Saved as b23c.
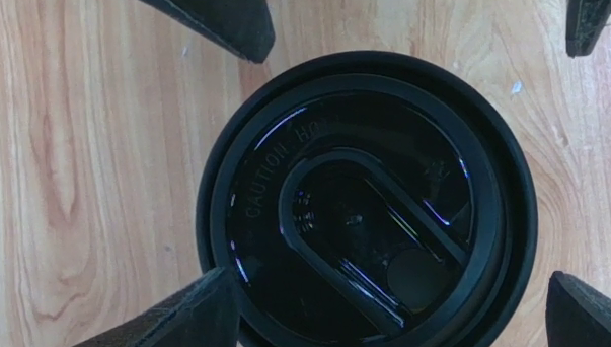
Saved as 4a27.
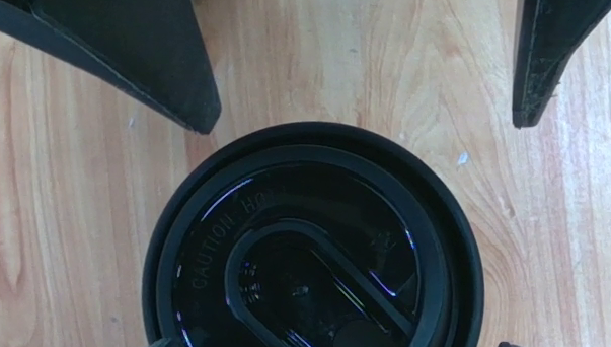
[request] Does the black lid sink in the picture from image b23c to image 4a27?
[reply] yes
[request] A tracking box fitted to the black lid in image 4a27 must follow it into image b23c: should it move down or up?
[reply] up
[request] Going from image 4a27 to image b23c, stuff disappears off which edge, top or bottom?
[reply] top
